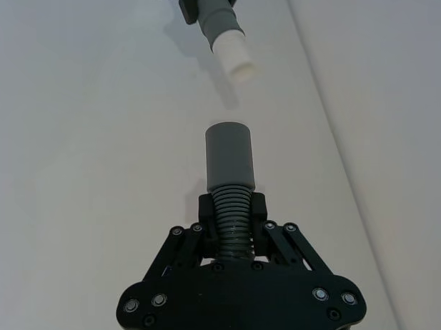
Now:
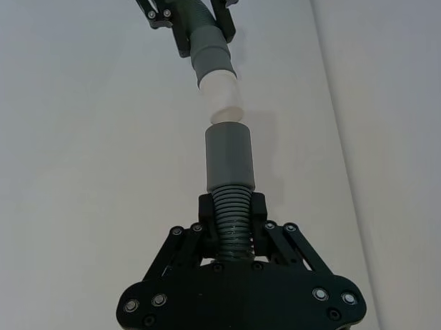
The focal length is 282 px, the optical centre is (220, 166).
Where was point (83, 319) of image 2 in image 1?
[111, 290]
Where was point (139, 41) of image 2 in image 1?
[131, 27]
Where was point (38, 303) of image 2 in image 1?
[64, 279]
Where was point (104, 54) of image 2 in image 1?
[98, 40]
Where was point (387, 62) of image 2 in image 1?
[363, 32]
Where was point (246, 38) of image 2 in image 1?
hidden
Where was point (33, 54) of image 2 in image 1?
[26, 42]
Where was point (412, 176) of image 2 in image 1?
[396, 131]
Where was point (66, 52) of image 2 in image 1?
[59, 39]
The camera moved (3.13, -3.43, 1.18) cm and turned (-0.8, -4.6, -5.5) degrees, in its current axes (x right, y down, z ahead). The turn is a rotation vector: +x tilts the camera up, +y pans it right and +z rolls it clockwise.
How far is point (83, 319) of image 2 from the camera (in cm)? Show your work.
Same point in image 1: (111, 290)
Lens distortion: small
With the camera's turn undone = (111, 290) rotated by (0.8, 4.6, 5.5) degrees = (126, 272)
Parallax in y = 272 - 319 = -47 px
Pixels from centre = 272 - 166 = 106 px
Depth = (focal length * move down - pixels from centre * move ahead) / parallax = (282 * (-3.43) - 106 * 1.18) / (-47) = (-967.26 - 125.08) / (-47) = -1092.34 / (-47) = 23.2 cm
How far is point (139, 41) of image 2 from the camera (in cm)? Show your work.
Same point in image 1: (131, 27)
Lens distortion: small
With the camera's turn undone = (131, 27) rotated by (0.8, 4.6, 5.5) degrees = (168, 18)
Parallax in x = 168 - 139 = 29 px
Pixels from centre = 168 - 220 = -52 px
Depth = (focal length * move right - pixels from centre * move ahead) / parallax = (282 * 3.13 - (-52) * 1.18) / 29 = (882.66 - (-61.36)) / 29 = 944.02 / 29 = 32.6 cm
